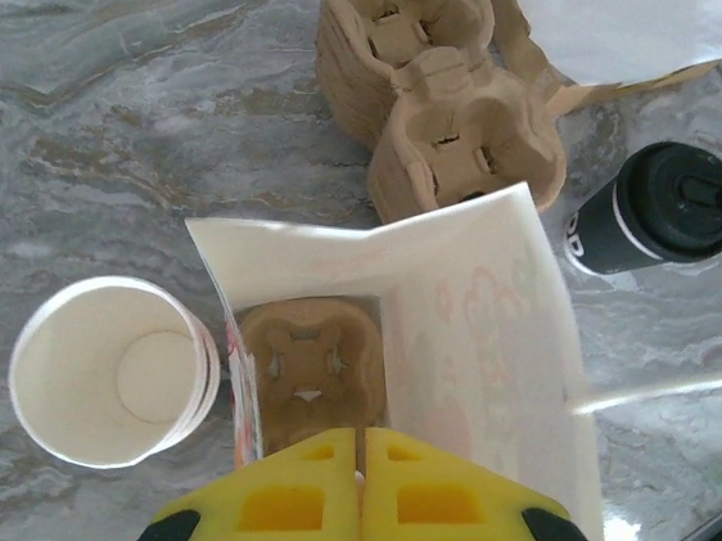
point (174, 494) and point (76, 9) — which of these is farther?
point (76, 9)

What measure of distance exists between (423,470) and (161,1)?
20.37 inches

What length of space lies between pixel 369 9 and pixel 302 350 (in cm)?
25.3

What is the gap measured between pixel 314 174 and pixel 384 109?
11.3 cm

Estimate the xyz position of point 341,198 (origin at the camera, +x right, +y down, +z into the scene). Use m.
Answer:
(-0.018, -0.063, 0.440)

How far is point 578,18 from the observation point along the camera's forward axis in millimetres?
460

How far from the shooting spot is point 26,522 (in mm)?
353

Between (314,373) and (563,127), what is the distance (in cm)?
33.4

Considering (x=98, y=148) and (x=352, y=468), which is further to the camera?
(x=98, y=148)

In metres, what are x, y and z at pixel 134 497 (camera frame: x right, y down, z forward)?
(-0.167, 0.168, 0.366)

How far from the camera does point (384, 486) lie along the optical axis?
0.226 feet

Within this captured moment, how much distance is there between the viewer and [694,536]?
0.414 meters

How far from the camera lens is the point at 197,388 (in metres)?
0.238

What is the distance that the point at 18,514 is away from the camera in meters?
0.353

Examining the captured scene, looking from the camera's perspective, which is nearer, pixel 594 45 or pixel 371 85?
pixel 371 85

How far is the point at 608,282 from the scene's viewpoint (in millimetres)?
455

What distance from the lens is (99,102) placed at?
0.431m

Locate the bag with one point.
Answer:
(474,345)
